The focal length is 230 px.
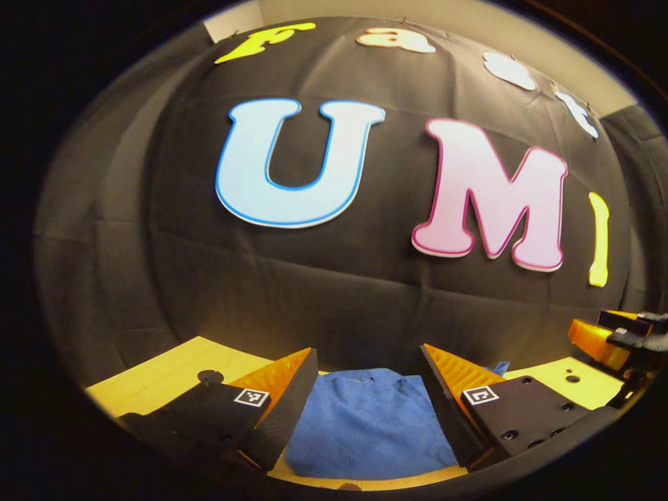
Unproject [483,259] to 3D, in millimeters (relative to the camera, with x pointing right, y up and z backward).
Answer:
(271, -19, -340)

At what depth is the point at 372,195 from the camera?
367 mm

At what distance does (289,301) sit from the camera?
397 mm

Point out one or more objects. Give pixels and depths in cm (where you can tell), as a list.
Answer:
- pale wooden table [156,376]
- blue knit garment [369,421]: 24.4 cm
- black cloth booth wall [351,293]: 37.9 cm

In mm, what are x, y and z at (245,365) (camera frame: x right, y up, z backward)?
(-197, -273, -390)

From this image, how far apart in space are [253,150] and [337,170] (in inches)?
7.12

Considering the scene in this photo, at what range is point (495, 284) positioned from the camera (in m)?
0.337

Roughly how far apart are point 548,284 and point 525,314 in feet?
0.319

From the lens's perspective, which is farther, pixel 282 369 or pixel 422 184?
pixel 422 184

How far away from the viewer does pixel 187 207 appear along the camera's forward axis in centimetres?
41.9

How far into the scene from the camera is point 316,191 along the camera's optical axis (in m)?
0.375

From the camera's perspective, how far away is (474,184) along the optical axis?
334 mm

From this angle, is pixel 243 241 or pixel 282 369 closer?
pixel 282 369

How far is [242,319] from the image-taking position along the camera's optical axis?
41.9 cm

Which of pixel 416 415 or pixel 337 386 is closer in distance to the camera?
pixel 416 415

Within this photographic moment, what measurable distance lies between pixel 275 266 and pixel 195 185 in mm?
289

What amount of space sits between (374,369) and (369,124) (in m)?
0.548

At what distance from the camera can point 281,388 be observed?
0.075 meters
